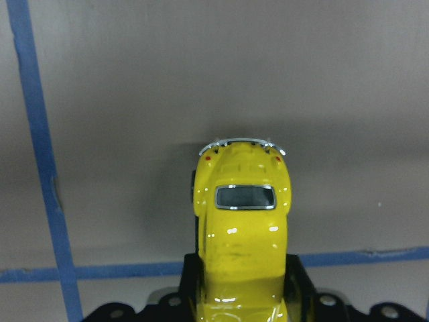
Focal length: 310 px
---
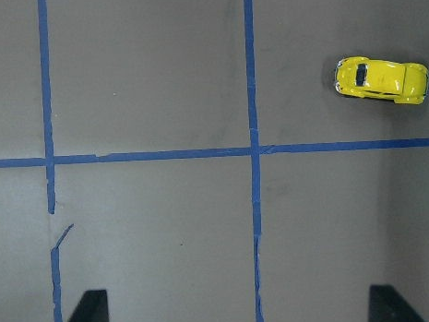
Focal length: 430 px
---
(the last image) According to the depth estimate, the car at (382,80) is 48 cm from the camera.
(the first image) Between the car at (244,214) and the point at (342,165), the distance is 8 cm.
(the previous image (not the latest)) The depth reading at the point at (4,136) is 17 cm.
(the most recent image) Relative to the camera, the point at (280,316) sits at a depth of 54 cm.
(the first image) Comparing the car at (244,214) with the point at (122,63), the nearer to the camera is the car at (244,214).
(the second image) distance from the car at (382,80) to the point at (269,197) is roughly 19 cm
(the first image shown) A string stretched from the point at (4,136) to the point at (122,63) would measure 8 cm.
